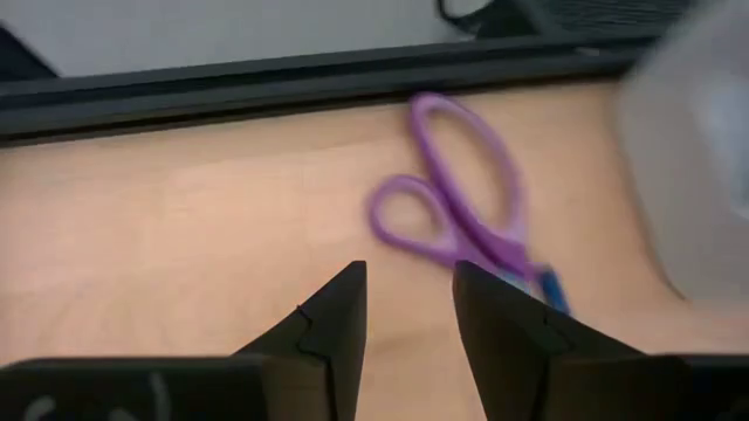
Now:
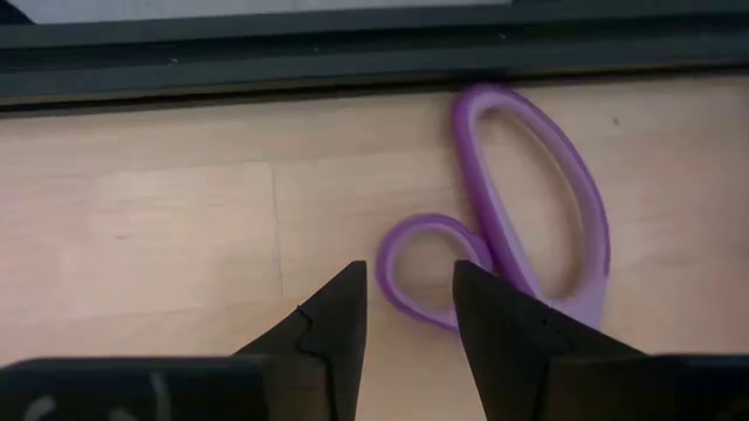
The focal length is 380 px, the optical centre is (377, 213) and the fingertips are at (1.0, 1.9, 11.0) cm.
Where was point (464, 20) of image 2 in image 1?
[406, 54]
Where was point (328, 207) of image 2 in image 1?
[331, 179]
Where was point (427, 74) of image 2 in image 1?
[387, 86]
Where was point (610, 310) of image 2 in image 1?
[533, 239]
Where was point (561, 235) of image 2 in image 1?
[494, 189]
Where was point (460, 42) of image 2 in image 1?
[406, 68]
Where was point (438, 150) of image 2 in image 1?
[402, 139]
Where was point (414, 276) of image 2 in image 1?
[398, 221]
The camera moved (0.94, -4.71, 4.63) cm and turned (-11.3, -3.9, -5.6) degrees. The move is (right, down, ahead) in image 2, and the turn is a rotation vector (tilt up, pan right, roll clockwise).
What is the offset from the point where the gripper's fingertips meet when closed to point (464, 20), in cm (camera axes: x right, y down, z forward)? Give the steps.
In image 1: (406, 54)
Lens distortion: small
Corrected for the turn = (406, 54) rotated by (11.3, 3.9, 5.6) degrees = (458, -40)
Parallax in y = -40 - 20 = -60 px
Pixels from centre = -40 - 213 = -253 px
Depth = (focal length * move down - pixels from centre * move ahead) / parallax = (380 * (-4.71) - (-253) * 4.63) / (-60) = (-1789.8 - (-1171.39)) / (-60) = -618.41 / (-60) = 10.3 cm
Right of the camera = (x - centre x) * depth / focal length = (464 - 377) * 10.3 / 380 = 2.4 cm
Down from the camera = (y - centre y) * depth / focal length = (20 - 213) * 10.3 / 380 = -5.2 cm
From the fingertips = (right, down, depth) - fingertips = (2.4, -5.2, 10.3) - (1.0, 1.9, 11.0) = (1.4, -7.1, -0.7) cm
Between the fingers? no
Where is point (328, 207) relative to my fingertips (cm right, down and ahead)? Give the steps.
In image 1: (331, 179)
Lens distortion: small
Corrected for the turn = (331, 179) rotated by (11.3, 3.9, 5.6) degrees = (363, 98)
Parallax in y = 98 - 207 = -109 px
Pixels from centre = 98 - 213 = -115 px
Depth = (focal length * move down - pixels from centre * move ahead) / parallax = (380 * (-4.71) - (-115) * 4.63) / (-109) = (-1789.8 - (-532.45)) / (-109) = -1257.35 / (-109) = 11.5 cm
Right of the camera = (x - centre x) * depth / focal length = (328 - 377) * 11.5 / 380 = -1.5 cm
Down from the camera = (y - centre y) * depth / focal length = (207 - 213) * 11.5 / 380 = -0.2 cm
From the fingertips = (right, down, depth) - fingertips = (-1.5, -0.2, 11.5) - (1.0, 1.9, 11.0) = (-2.5, -2.1, 0.5) cm
Between the fingers? maybe
